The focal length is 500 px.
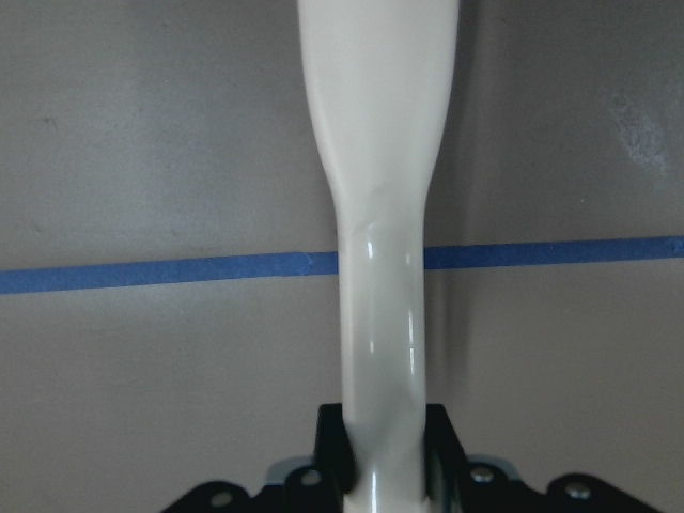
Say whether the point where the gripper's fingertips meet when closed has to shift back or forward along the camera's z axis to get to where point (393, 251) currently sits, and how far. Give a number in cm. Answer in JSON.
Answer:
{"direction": "back", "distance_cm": 2.0}

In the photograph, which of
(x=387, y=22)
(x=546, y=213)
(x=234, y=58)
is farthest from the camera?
(x=546, y=213)

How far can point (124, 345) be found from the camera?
0.20 m

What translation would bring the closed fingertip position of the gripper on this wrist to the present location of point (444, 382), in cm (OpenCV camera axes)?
(3.3, -0.2, 6.2)

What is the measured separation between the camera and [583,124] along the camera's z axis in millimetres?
182

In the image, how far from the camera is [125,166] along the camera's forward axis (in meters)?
0.18

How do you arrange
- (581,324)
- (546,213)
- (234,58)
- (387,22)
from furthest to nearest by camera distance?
(581,324) → (546,213) → (234,58) → (387,22)

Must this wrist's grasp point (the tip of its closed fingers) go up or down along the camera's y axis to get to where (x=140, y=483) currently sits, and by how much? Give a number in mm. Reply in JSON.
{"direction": "down", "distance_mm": 49}

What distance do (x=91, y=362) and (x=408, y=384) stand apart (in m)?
0.14

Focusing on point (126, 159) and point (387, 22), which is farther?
point (126, 159)

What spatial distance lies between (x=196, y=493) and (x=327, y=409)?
55 mm

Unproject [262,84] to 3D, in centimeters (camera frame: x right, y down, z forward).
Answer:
(-2.8, -5.9, 17.0)

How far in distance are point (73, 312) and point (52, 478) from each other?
3.57 inches

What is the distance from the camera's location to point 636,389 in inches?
9.09

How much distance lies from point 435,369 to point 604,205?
0.10 m

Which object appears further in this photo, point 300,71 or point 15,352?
point 15,352

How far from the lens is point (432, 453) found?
5.40 inches

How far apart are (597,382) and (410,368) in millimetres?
132

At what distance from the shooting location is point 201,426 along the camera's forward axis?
223mm

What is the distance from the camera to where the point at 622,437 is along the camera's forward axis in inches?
9.51

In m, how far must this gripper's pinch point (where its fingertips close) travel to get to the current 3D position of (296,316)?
0.06

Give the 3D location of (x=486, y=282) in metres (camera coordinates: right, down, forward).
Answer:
(0.059, 0.011, 0.204)

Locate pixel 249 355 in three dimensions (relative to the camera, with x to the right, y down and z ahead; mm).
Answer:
(-40, 42, 210)

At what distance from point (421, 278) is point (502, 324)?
0.272 feet

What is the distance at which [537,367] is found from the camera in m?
0.22

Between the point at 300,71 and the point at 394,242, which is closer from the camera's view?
the point at 394,242

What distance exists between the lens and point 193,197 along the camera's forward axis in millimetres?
183
